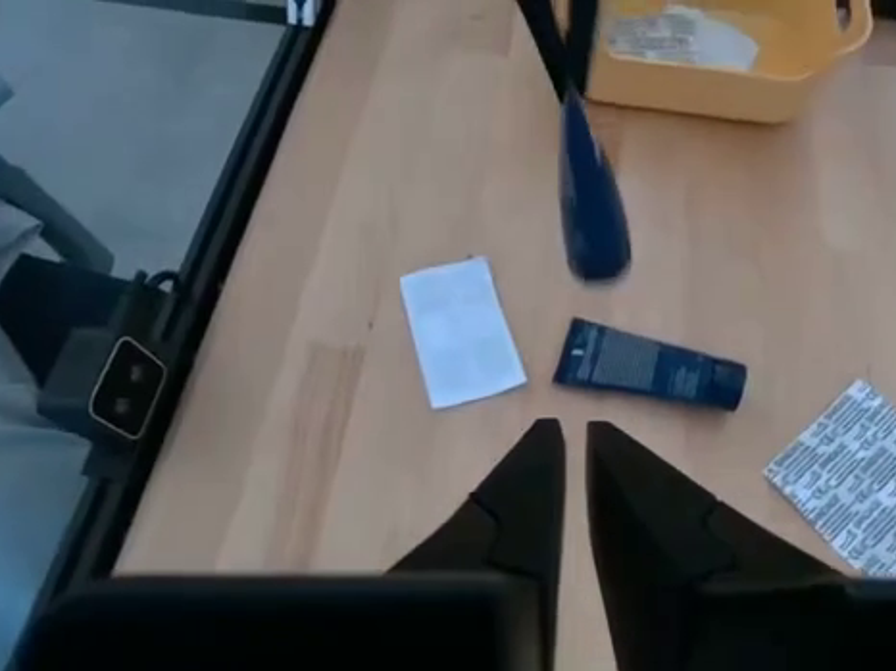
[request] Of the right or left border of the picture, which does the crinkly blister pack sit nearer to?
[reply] right
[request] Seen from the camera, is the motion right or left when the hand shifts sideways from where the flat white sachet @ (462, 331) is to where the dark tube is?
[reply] right
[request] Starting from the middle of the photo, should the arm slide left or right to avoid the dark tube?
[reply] left
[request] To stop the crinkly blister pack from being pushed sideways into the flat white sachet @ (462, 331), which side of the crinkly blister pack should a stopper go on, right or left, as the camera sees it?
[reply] left
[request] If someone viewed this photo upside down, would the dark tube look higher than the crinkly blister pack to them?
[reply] no
